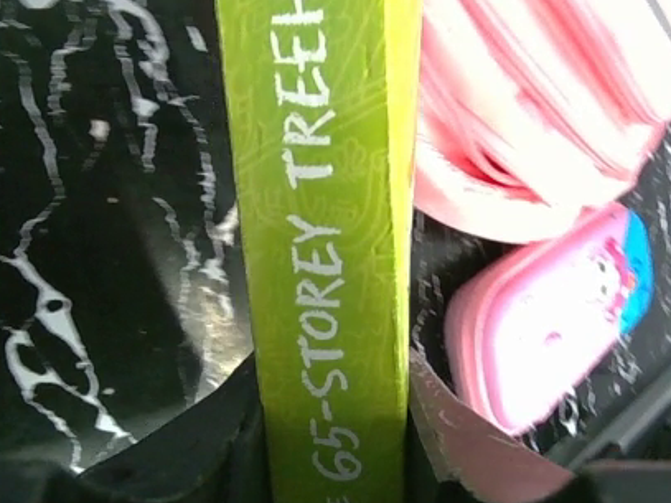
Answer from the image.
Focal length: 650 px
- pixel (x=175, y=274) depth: 0.257 m
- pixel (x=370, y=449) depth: 0.096 m
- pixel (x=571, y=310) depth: 0.394 m
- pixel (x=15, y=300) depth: 0.215 m
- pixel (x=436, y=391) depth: 0.107 m
